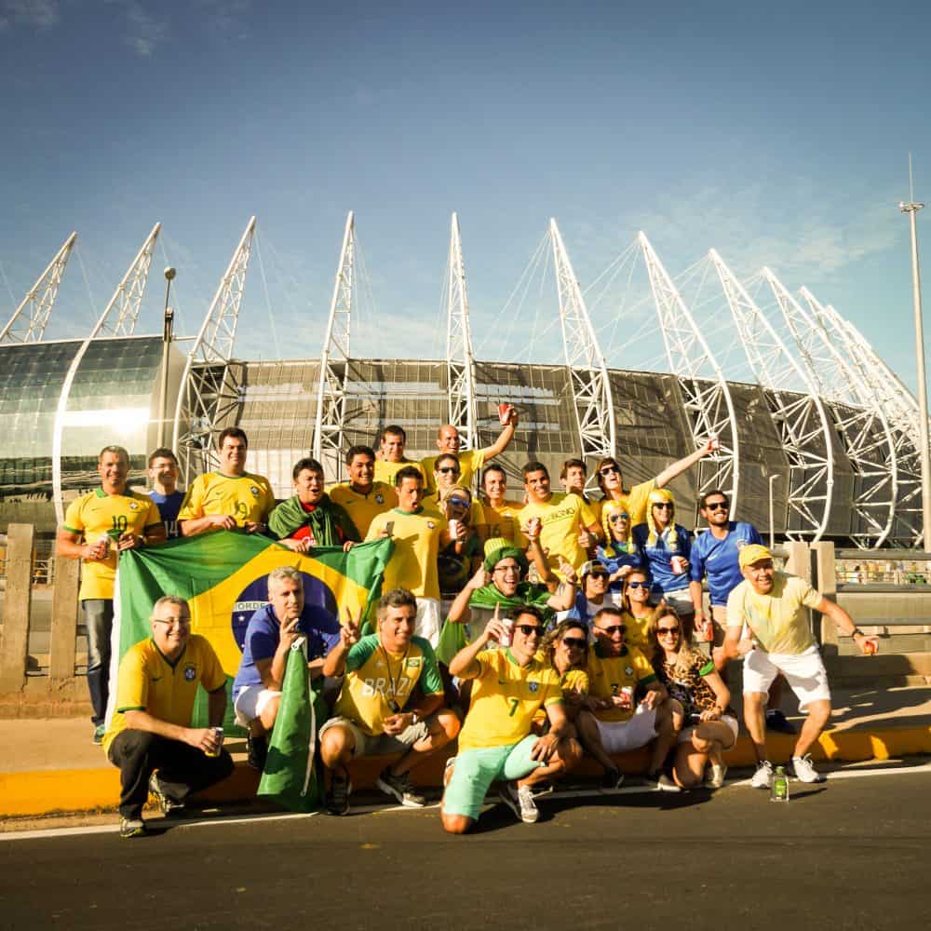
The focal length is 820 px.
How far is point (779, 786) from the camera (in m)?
5.30
